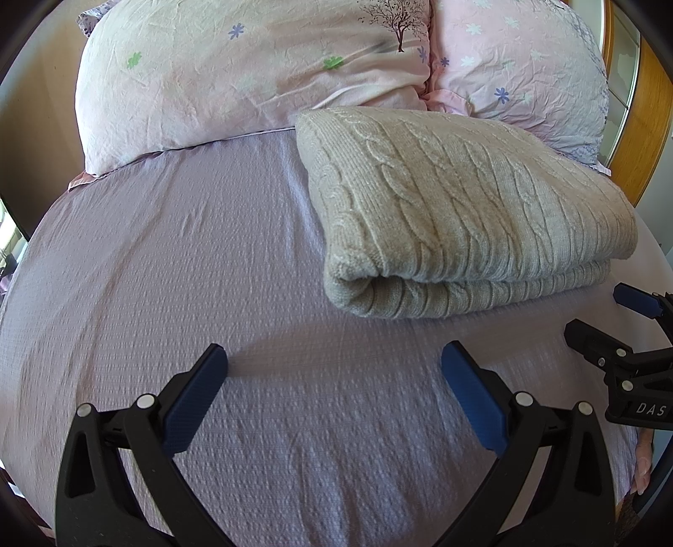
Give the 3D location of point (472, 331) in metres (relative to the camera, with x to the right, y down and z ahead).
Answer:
(0.058, 0.024, 0.096)

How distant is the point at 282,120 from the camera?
216mm

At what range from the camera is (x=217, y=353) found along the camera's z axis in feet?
0.255

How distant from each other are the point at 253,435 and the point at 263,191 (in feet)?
0.439

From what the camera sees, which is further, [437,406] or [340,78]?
[340,78]

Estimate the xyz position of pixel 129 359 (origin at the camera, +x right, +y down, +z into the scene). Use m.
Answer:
(-0.091, 0.038, 0.083)

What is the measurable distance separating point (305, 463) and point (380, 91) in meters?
0.286

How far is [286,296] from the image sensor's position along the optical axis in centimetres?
10.5

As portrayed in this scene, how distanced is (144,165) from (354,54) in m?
0.246

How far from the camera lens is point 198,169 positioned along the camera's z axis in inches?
6.93

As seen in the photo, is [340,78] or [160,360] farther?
[340,78]

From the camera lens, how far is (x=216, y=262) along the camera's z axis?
0.117m

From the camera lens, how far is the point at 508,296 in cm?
10.1

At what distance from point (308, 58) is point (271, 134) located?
3.46 inches

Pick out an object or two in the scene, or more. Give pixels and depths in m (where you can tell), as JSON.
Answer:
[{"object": "lilac textured bed sheet", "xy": [168, 261], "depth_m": 0.118}, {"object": "folded beige cable-knit sweater", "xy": [463, 202]}]

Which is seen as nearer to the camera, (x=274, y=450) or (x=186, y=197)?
(x=274, y=450)

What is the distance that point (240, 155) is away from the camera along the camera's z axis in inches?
7.35

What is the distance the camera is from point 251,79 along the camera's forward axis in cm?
18.4
